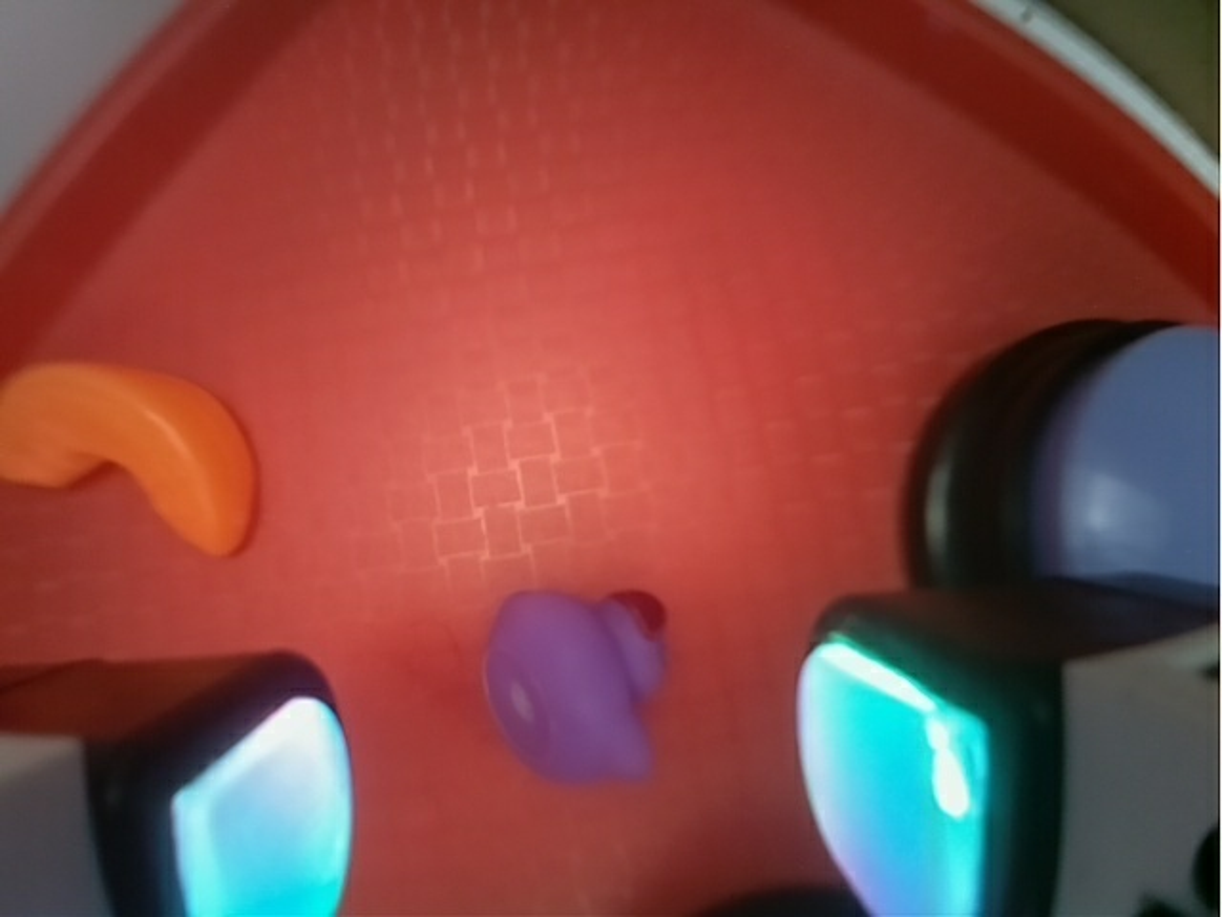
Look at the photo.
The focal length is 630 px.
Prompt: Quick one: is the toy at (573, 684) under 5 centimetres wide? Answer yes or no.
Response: Yes

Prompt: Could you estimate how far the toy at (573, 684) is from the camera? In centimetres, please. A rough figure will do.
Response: 9 centimetres

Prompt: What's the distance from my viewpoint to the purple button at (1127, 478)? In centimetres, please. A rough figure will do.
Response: 9 centimetres

